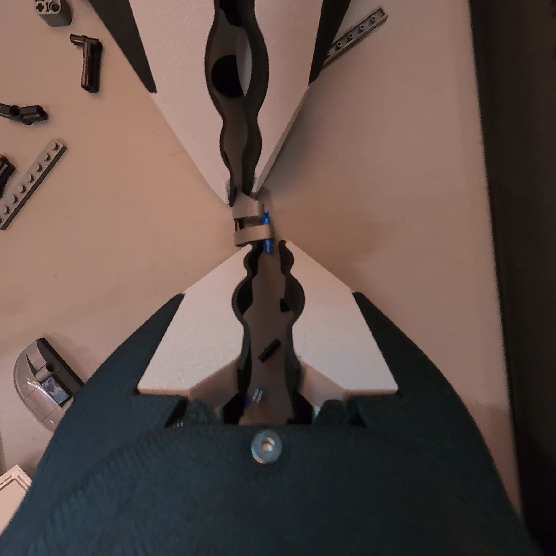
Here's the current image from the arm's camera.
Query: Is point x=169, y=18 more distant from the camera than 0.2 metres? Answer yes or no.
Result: no
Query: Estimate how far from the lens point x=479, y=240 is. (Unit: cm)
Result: 15.8
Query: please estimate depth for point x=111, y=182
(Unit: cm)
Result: 14.9
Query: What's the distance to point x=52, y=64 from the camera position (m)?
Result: 0.143
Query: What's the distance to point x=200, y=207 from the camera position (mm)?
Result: 152
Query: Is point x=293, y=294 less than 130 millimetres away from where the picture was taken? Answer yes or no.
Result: yes
